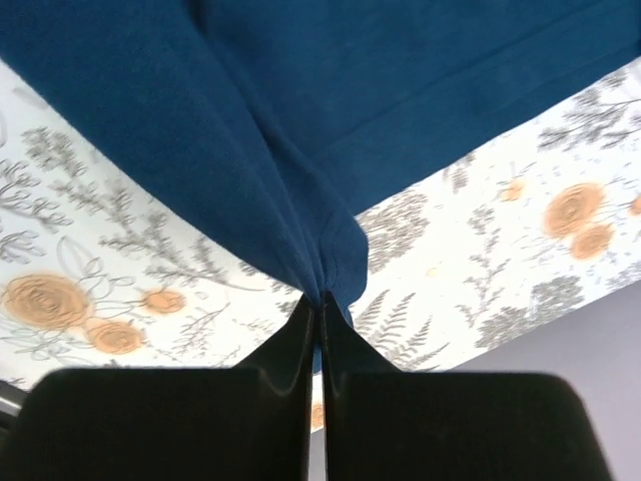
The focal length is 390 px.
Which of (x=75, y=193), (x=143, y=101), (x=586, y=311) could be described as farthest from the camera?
(x=586, y=311)

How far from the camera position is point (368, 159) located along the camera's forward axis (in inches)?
7.33

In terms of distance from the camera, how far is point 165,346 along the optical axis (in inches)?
9.37

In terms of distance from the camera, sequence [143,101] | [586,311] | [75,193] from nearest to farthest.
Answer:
[143,101], [75,193], [586,311]

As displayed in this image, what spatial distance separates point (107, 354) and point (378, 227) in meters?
0.17

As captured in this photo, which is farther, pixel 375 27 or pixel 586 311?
pixel 586 311

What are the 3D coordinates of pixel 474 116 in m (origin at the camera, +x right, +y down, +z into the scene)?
(0.073, -0.061, 0.186)

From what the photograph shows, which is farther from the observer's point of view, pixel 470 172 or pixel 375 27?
pixel 470 172

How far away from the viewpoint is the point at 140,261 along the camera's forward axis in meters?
0.20

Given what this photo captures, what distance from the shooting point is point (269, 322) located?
245 millimetres

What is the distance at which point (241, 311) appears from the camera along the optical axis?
0.768 ft

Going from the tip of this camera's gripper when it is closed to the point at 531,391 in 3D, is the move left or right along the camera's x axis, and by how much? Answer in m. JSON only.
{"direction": "right", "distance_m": 0.019}

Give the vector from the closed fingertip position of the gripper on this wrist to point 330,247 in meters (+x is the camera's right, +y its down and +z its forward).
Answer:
(0.006, -0.018, 0.038)

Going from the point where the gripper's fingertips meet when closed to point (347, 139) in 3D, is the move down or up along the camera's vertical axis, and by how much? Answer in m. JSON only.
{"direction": "up", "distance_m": 0.067}

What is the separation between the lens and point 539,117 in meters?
0.20

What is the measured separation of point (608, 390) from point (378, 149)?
28.4 centimetres

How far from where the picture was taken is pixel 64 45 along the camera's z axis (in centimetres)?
13.2

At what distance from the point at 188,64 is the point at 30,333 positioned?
17.1 cm

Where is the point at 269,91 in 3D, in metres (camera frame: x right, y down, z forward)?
(-0.021, -0.062, 0.159)

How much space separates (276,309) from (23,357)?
5.69 inches

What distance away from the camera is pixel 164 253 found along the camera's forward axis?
7.77 inches

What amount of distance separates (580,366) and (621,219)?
13.8 cm

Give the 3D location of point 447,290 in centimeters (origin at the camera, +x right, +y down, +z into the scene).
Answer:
(8.5, 3.0, 26.3)

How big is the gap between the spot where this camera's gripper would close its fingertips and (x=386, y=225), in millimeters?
84

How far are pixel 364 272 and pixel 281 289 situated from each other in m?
0.05

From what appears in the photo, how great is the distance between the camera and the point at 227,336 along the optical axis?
24.4 centimetres

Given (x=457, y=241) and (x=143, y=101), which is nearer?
(x=143, y=101)
